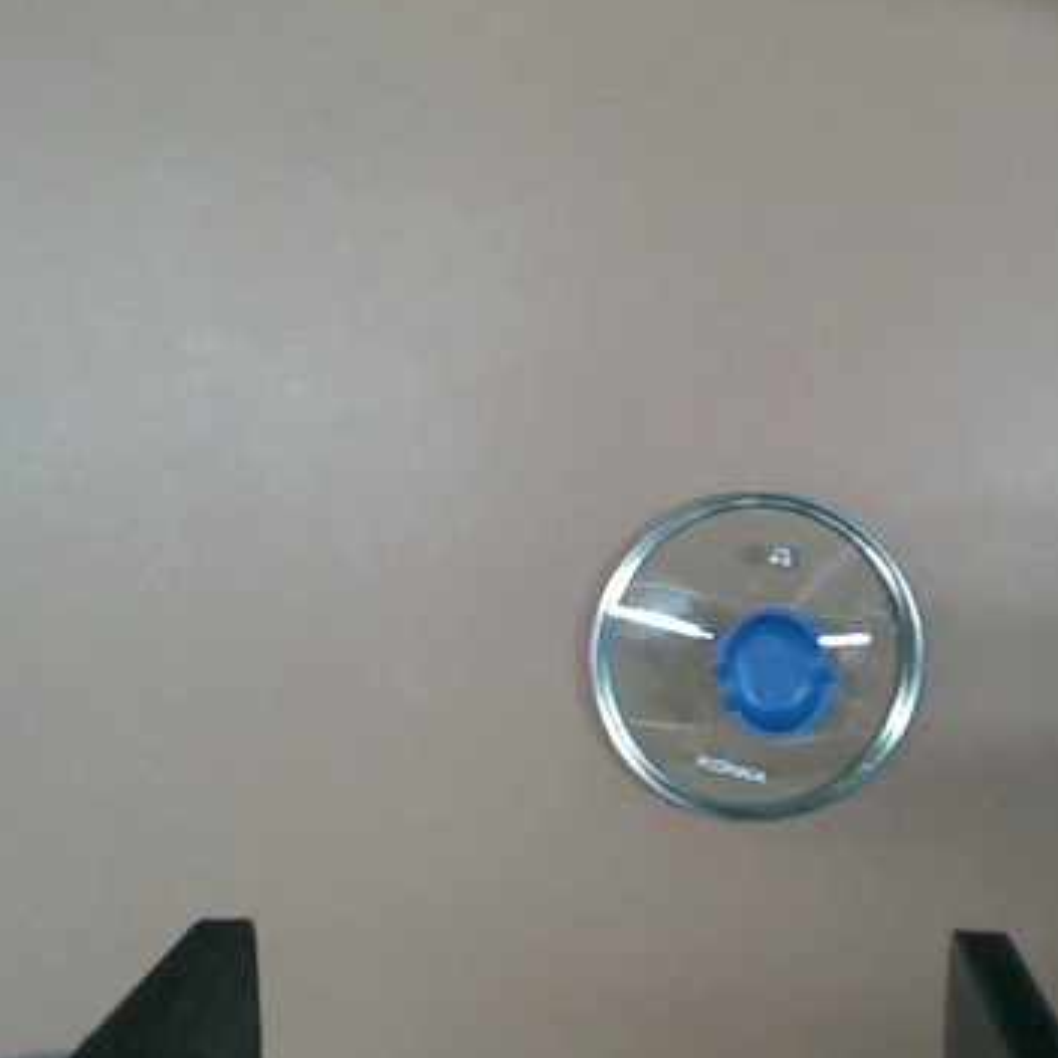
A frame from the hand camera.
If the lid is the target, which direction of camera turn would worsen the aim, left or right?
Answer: left
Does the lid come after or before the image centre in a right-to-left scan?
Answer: before
